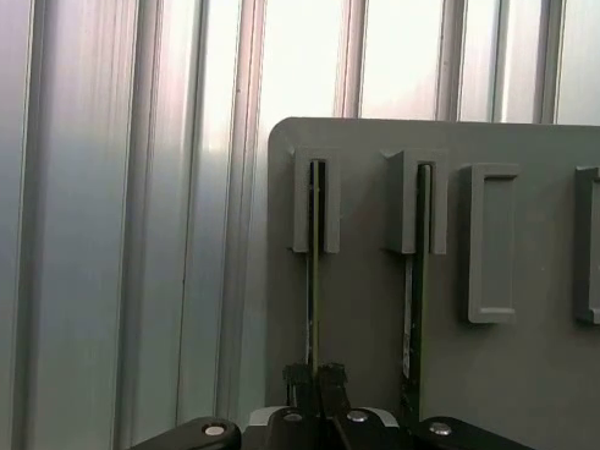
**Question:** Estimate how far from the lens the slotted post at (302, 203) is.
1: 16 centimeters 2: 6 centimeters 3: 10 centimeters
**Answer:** 1

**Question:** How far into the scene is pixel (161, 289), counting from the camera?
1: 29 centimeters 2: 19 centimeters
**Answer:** 2

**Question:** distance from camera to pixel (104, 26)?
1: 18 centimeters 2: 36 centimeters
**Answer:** 1

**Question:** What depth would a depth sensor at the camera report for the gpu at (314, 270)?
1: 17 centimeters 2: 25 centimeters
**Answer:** 1

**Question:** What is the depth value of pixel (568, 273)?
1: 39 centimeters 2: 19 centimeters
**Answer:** 2

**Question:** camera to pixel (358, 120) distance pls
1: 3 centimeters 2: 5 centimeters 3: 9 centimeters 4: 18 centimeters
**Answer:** 4

